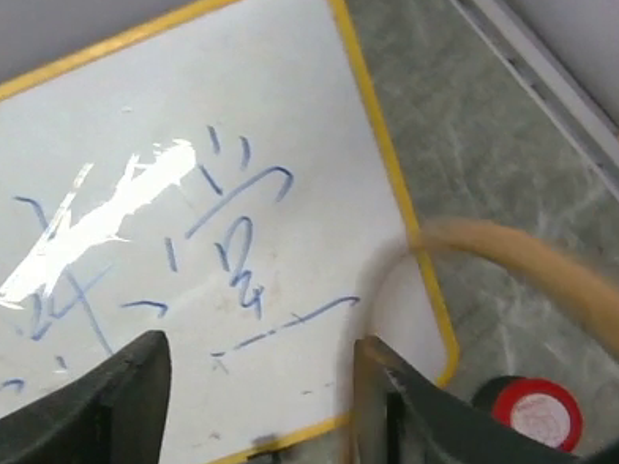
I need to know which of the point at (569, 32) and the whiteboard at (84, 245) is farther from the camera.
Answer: The point at (569, 32).
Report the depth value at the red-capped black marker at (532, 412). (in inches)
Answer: Approx. 10.1 in.
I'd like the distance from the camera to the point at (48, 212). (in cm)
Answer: Approx. 27.7 cm.
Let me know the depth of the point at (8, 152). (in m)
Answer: Approx. 0.269 m.
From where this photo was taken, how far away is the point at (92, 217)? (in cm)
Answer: Approx. 27.9 cm.
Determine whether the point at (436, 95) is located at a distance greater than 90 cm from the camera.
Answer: No.
